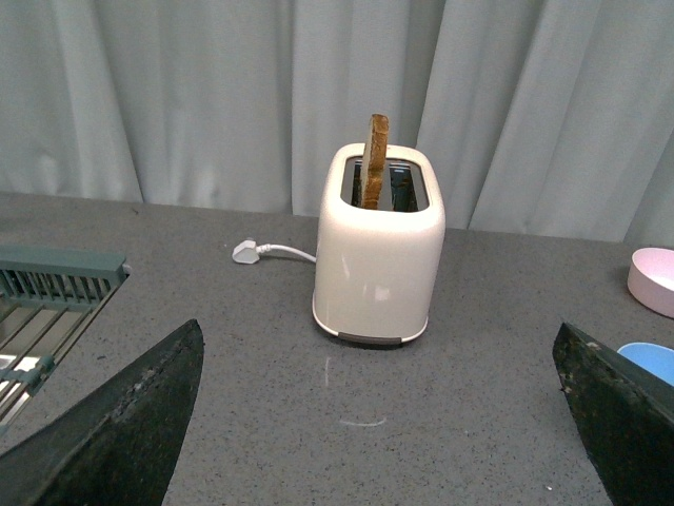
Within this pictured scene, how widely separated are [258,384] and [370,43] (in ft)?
1.501

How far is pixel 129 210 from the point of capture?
725mm

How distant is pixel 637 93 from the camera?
0.569 m

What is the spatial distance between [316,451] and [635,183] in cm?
61.9

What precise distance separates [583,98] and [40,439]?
2.287ft

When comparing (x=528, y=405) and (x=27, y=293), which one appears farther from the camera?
(x=27, y=293)

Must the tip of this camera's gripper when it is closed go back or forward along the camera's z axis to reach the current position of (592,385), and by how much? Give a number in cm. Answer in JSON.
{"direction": "back", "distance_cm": 1.7}

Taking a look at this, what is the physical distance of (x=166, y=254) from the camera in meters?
0.615

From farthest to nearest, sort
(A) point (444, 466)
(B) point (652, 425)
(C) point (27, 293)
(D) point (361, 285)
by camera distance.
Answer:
(C) point (27, 293) → (D) point (361, 285) → (A) point (444, 466) → (B) point (652, 425)

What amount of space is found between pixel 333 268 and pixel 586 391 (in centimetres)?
34.0

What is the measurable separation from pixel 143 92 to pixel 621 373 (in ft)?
2.365

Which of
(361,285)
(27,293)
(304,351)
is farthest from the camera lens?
(27,293)

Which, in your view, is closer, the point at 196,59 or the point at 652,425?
the point at 652,425

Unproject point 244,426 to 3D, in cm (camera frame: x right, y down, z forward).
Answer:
(-8.5, 15.4, 38.6)

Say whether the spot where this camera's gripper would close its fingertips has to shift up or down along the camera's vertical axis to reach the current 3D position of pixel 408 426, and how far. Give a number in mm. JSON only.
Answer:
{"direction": "down", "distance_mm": 139}

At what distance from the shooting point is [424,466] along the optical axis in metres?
0.363

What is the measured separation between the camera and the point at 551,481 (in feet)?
1.169

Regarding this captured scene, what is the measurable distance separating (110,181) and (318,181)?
36.4 cm

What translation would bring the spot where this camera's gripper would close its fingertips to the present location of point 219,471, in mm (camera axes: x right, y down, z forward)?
(-108, 159, 248)

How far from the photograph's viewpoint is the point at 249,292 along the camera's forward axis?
1.797 feet

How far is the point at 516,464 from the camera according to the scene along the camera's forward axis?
1.206ft

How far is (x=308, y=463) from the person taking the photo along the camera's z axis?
36.0 cm

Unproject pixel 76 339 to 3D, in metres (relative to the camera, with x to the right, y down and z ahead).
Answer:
(-0.291, 0.090, 0.467)

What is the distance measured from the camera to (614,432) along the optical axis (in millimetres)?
80

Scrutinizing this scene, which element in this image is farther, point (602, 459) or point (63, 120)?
point (63, 120)

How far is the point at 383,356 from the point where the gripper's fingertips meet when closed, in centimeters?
37.8

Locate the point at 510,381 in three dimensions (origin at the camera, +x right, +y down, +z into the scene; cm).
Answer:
(18.5, 13.0, 44.7)
